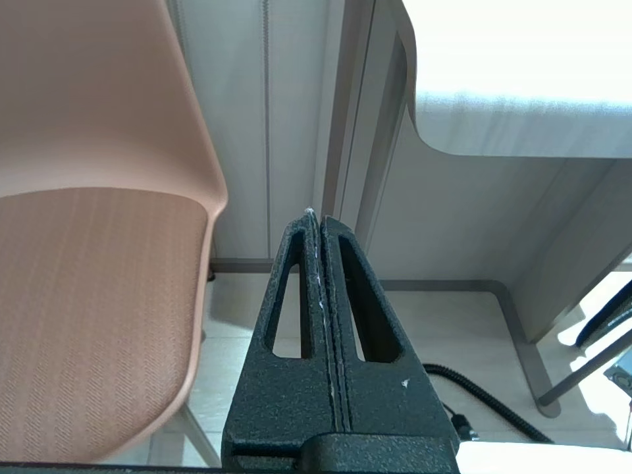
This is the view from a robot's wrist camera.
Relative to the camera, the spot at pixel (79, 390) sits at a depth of 14in.
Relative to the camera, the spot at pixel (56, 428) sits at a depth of 14in.
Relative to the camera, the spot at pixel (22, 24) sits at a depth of 17in.
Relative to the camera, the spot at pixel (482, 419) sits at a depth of 35in.
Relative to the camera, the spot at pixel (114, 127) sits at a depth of 20in.
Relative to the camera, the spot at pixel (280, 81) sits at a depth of 26in.
